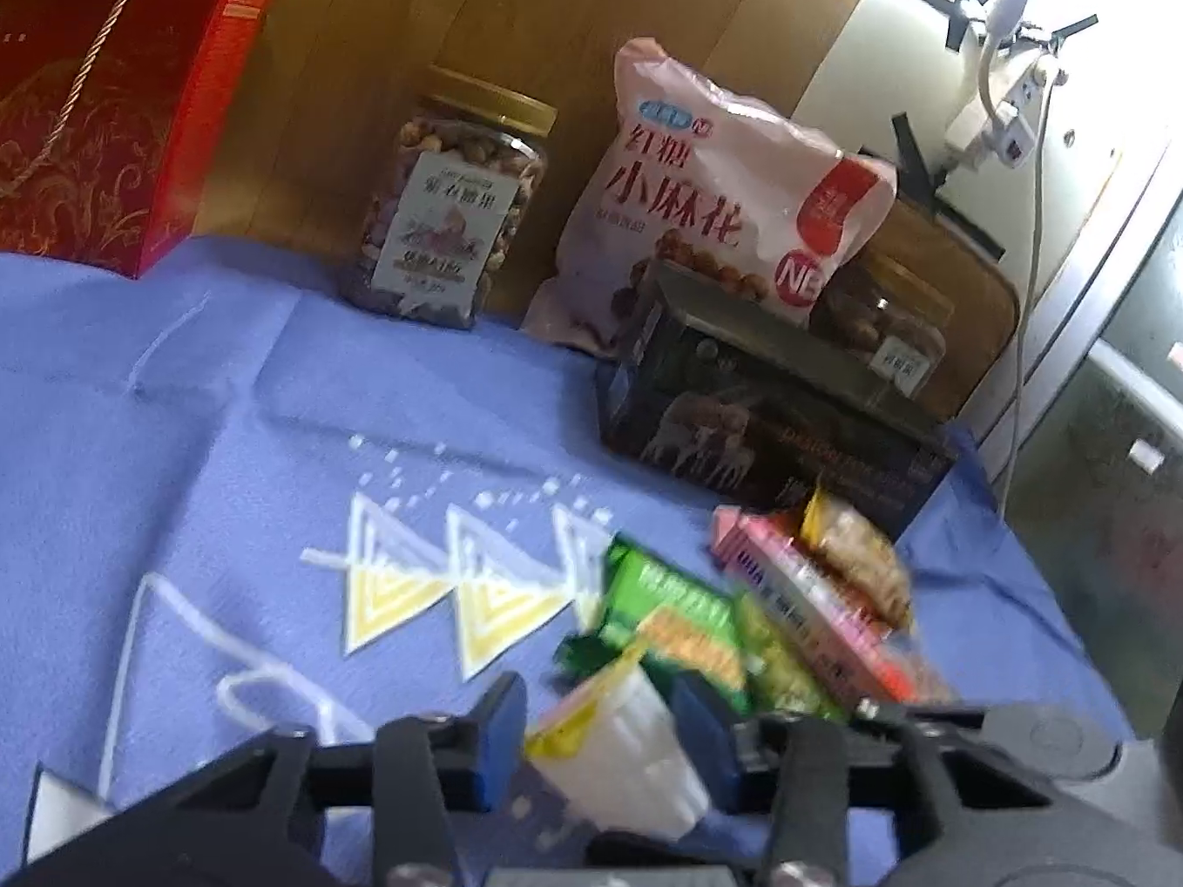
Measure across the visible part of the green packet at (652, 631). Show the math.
Physical size ≈ 5.4 cm
Edge pixels: (601, 607), (744, 676)
Size in the image = √((744 - 601)² + (676 - 607)²) = 159 px
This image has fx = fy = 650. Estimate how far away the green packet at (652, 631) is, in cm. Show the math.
Depth = focal length · physical size / size in the image = 650 · 5.4 / 159 = 22.1 cm
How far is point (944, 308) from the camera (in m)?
0.465
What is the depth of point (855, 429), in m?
0.339
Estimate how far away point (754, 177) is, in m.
0.397
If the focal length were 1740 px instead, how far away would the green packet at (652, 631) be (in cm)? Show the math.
Depth = focal length · physical size / size in the image = 1740 · 5.4 / 159 = 59.1 cm
